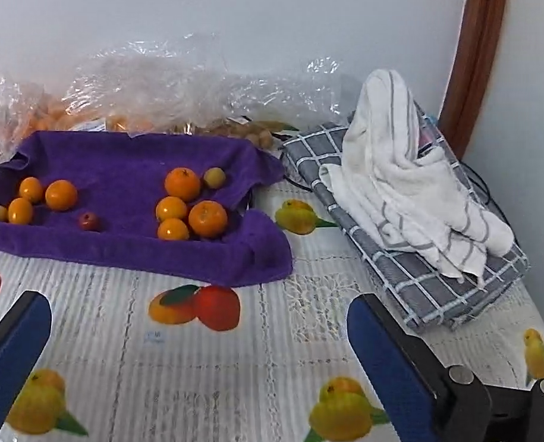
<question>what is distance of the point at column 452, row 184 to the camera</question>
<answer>It's 0.385 meters away.</answer>
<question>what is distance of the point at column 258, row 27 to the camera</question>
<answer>It's 0.515 meters away.</answer>
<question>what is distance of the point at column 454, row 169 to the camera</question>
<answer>It's 0.463 meters away.</answer>
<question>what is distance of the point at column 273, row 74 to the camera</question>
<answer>It's 0.568 meters away.</answer>
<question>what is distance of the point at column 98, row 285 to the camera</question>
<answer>It's 0.324 meters away.</answer>
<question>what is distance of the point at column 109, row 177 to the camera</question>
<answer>It's 0.444 meters away.</answer>
